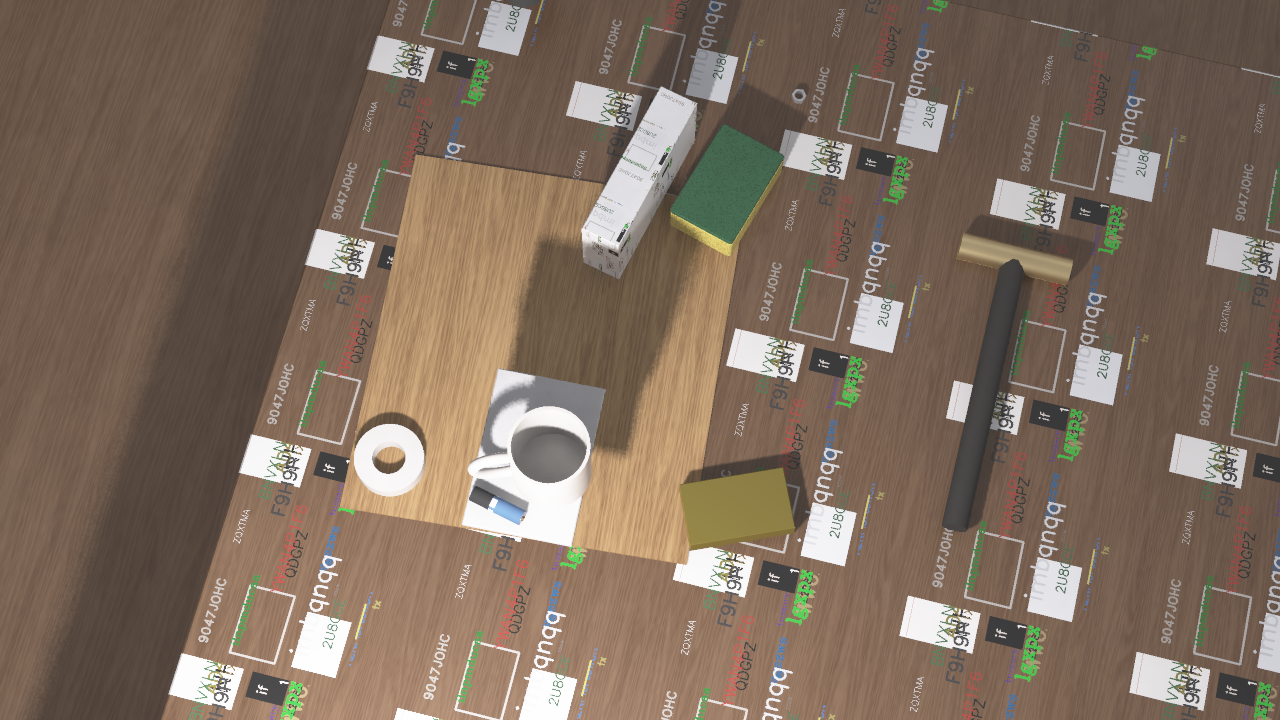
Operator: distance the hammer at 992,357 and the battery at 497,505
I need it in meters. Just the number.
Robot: 0.52
